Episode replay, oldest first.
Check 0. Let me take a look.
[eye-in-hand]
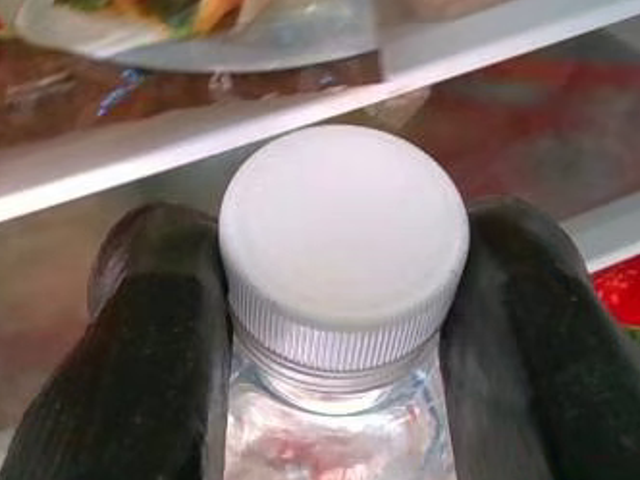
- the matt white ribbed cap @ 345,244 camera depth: 0.088 metres
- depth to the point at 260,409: 0.105 metres
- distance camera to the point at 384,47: 0.278 metres
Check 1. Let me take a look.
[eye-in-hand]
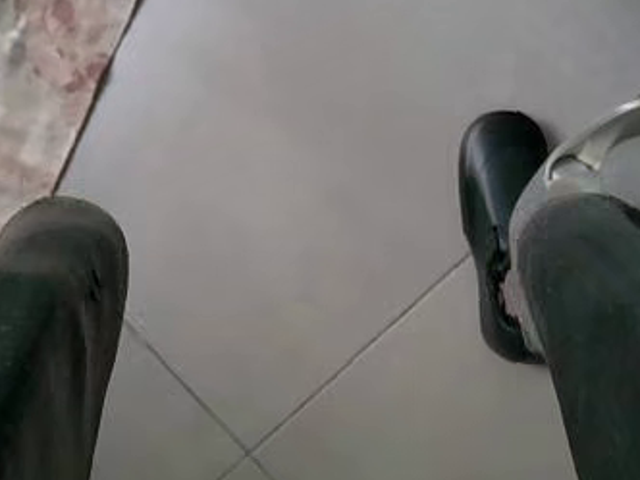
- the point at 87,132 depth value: 0.684 metres
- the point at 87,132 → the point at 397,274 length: 0.300 metres
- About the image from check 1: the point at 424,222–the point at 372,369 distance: 0.135 metres
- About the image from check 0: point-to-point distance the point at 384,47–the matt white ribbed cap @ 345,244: 0.203 metres
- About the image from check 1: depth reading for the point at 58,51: 0.672 metres
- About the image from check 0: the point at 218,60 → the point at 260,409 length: 0.158 metres
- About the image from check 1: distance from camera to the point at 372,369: 0.681 metres
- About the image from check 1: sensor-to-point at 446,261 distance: 0.653 metres
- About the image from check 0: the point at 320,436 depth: 0.109 metres
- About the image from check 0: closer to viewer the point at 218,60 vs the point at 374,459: The point at 374,459
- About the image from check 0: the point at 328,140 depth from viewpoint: 0.096 metres
